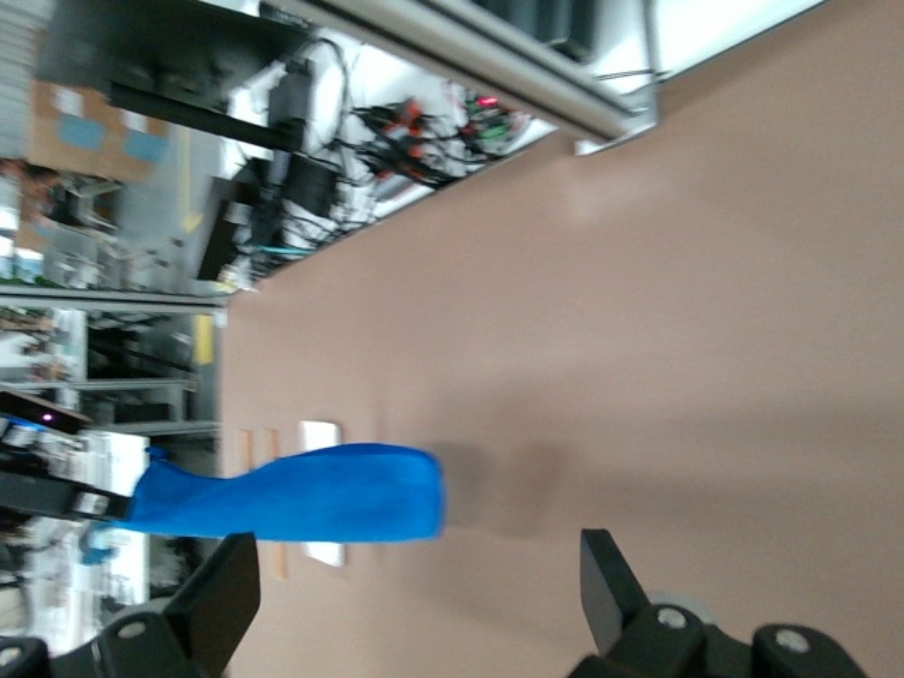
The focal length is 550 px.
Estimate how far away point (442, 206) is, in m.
0.75
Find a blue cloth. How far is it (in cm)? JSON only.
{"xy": [353, 493], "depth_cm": 51.8}
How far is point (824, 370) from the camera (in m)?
0.40
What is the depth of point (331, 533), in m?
0.51
